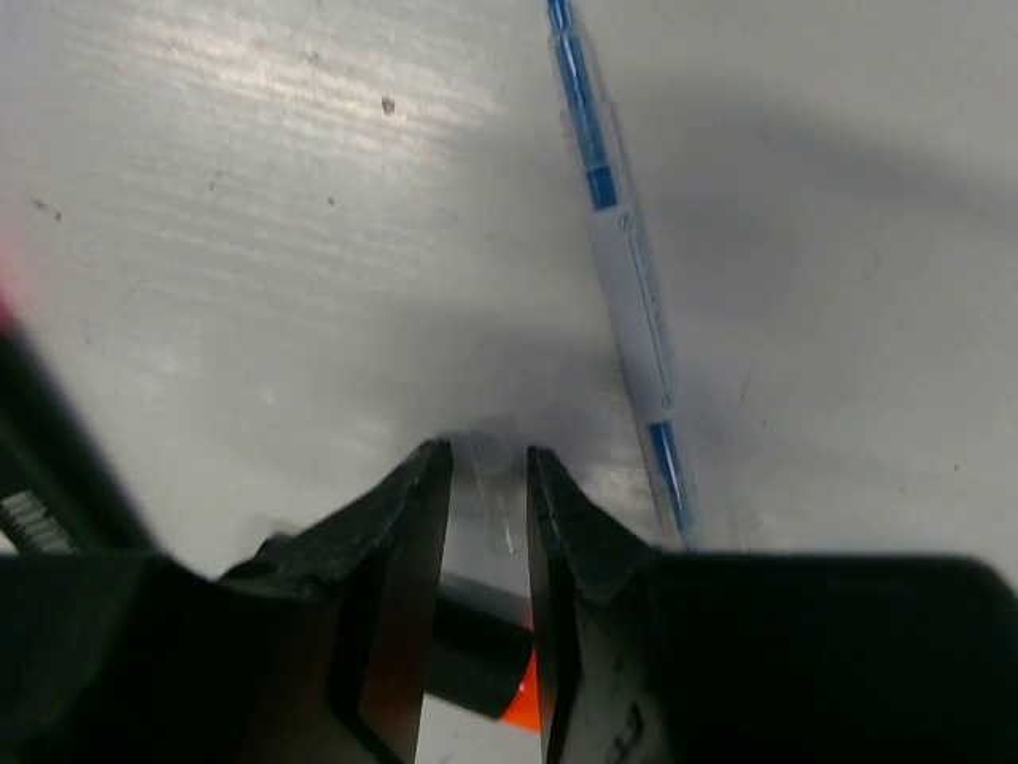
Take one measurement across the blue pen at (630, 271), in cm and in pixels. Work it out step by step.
Physical span ≈ 1.1 cm
Edge pixels: (600, 279), (651, 266)
Span in pixels = √((651 − 600)² + (279 − 266)²) = 53 px
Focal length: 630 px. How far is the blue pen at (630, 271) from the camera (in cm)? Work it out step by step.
Distance from the camera = focal length × physical span ÷ span in pixels = 630 × 1.1 ÷ 53 = 13.1 cm
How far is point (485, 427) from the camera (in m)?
0.149
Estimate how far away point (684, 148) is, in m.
0.129
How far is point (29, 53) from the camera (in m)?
0.123
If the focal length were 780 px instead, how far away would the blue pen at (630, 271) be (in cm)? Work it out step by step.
Distance from the camera = focal length × physical span ÷ span in pixels = 780 × 1.1 ÷ 53 = 16.2 cm
